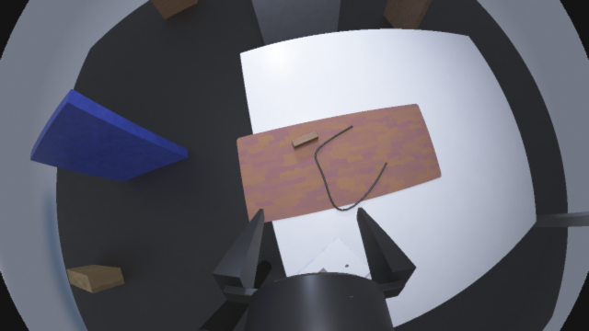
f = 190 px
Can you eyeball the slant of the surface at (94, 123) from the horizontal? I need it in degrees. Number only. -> 90
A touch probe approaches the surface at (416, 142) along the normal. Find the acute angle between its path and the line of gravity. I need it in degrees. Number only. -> 0
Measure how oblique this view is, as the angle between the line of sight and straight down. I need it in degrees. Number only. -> 12
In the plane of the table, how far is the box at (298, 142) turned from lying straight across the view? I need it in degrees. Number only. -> 23
